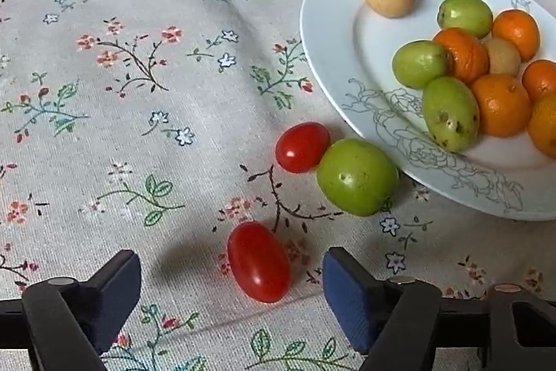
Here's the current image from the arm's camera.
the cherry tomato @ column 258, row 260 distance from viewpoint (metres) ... 0.167
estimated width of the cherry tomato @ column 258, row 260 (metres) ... 0.022
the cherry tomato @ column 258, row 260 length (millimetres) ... 31
